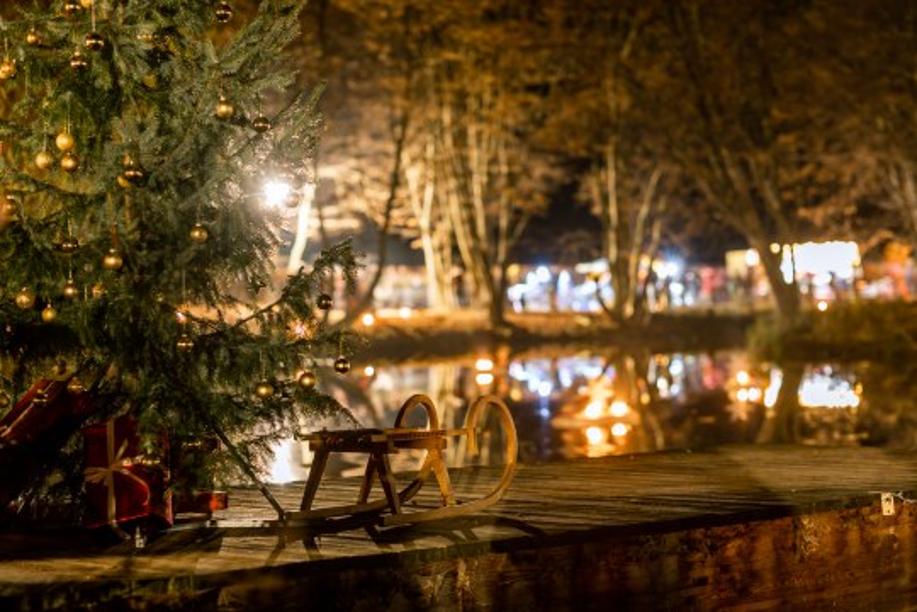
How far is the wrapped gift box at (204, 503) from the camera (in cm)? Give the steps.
Edge pixels: (173, 503), (228, 503)
Actual span ~ 37.7 cm
Span in the image = 228 - 173 = 55 px
Focal length ~ 1270 px
Depth = focal length * actual span / span in the image = 1270 * 37.7 / 55 = 870.5 cm
